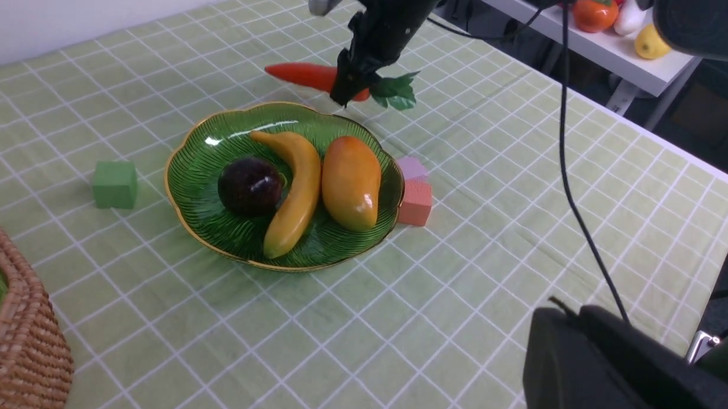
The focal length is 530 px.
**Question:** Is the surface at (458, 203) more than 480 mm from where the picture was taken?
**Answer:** Yes.

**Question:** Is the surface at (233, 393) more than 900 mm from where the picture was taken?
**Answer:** No.

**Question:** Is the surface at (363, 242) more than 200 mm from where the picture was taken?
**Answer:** Yes.

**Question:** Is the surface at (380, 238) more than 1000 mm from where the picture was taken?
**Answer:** No.

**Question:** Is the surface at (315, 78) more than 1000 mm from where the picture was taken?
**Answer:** No.

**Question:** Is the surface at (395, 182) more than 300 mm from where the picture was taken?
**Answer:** Yes.

